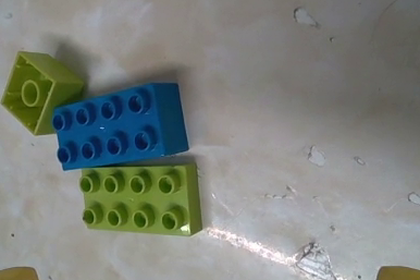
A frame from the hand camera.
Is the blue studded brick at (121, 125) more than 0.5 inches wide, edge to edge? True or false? True.
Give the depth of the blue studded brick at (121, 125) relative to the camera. 19.1 centimeters or so.
